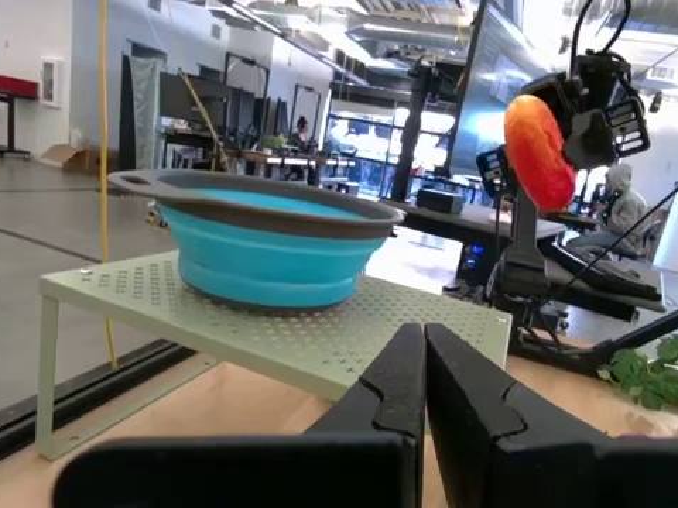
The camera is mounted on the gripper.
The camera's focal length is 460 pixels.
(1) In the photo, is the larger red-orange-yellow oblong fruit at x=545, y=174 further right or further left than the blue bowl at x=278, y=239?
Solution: right
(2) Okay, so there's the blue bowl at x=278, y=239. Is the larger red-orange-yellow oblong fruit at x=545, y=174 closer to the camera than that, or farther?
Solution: farther
